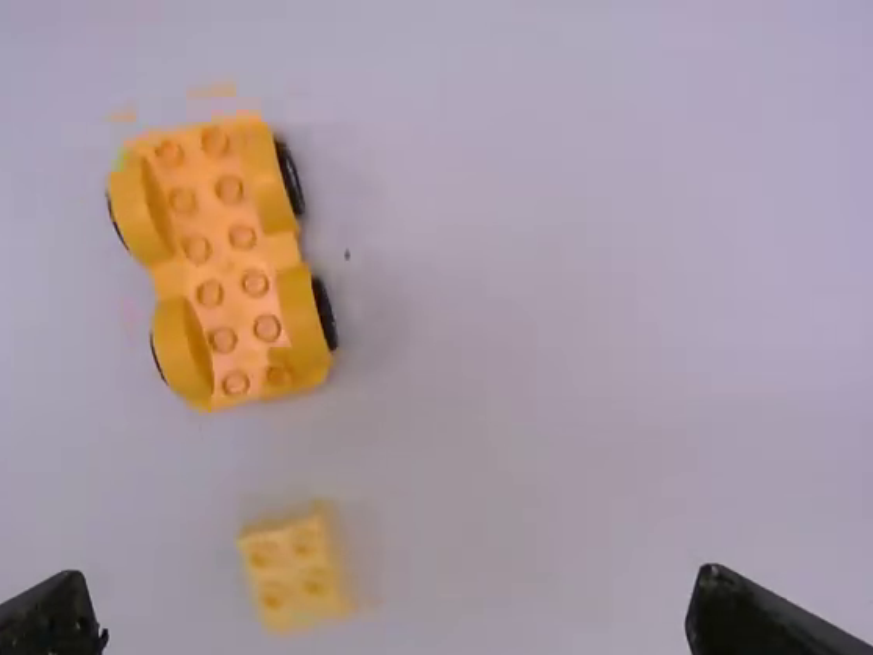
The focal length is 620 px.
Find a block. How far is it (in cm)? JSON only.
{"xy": [290, 555], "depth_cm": 22.3}
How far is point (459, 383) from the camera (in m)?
0.237
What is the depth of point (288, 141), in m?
0.223
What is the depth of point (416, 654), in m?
0.251
